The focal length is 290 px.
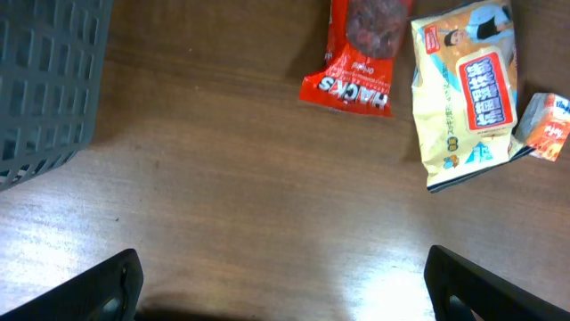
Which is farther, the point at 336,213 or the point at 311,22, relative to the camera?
the point at 336,213

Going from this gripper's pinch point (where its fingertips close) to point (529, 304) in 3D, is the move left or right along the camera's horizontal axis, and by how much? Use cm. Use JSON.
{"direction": "right", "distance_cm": 5.4}

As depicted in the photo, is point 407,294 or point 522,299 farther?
point 407,294

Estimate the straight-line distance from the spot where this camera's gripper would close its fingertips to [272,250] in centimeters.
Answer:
31.1

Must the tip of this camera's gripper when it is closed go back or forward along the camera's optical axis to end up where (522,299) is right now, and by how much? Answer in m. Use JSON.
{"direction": "back", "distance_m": 0.031}

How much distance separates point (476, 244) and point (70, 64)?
0.542 metres

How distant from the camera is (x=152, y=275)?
1.273ft

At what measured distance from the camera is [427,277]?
0.313ft

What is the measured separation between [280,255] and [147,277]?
0.183 m

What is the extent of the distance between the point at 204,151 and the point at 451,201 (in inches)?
13.56

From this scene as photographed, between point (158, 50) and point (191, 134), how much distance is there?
10.8 cm

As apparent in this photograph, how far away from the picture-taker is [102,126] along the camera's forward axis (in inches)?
14.12

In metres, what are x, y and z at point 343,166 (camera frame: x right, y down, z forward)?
(0.076, 0.007, 0.385)

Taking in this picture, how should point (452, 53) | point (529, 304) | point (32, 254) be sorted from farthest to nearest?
1. point (32, 254)
2. point (452, 53)
3. point (529, 304)

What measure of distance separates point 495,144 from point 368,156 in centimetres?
15.0

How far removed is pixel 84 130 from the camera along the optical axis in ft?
1.091

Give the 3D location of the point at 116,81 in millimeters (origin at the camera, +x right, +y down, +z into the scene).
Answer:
(-209, -98, 353)

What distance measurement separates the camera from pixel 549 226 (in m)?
0.415

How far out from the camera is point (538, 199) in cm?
40.9

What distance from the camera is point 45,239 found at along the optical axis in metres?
0.373

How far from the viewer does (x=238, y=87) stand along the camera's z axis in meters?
0.363

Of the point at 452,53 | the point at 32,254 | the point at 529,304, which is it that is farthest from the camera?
the point at 32,254

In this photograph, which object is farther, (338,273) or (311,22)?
(338,273)

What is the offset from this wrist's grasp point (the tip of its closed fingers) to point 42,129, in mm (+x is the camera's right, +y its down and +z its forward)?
(-214, -62, 157)

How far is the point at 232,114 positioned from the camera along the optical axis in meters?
0.367

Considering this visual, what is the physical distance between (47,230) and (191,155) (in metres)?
0.213

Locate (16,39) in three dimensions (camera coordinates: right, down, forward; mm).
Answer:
(-189, -85, 201)
